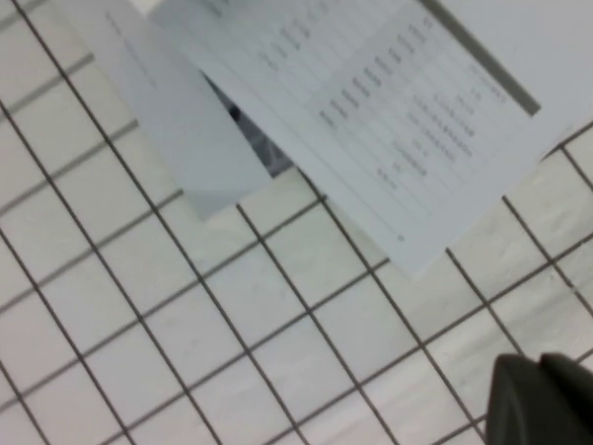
- What's the depth to the point at (81, 25) in mm? Leave out the unit.
= 340
- What's the depth to the point at (518, 180) in mm? Leave out the unit.
= 316
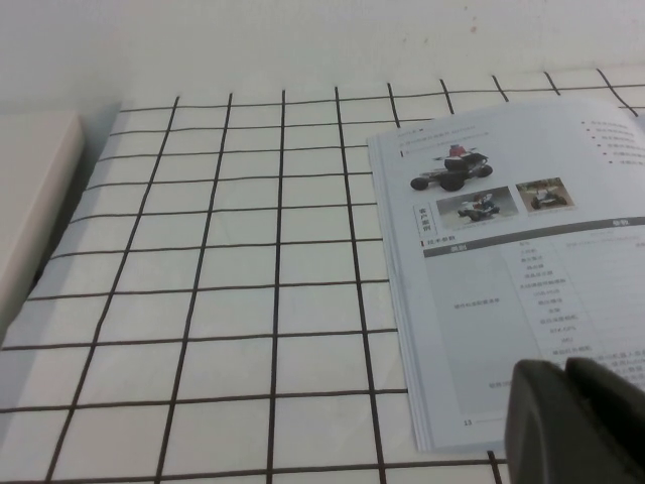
- What's the depth to the point at (284, 381) in mm? Leave out the unit.
= 313
- What's the depth to the point at (57, 372) in mm? Leave out the unit.
= 328
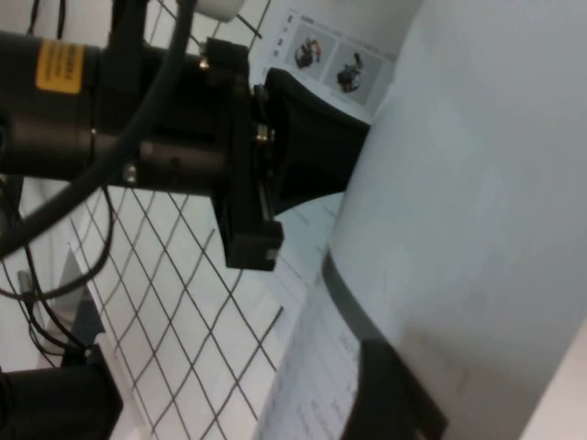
- What's the depth to the point at (214, 416) in mm? Leave out the unit.
= 427
- What's the depth to the point at (260, 279) in mm? Leave out the unit.
= 386
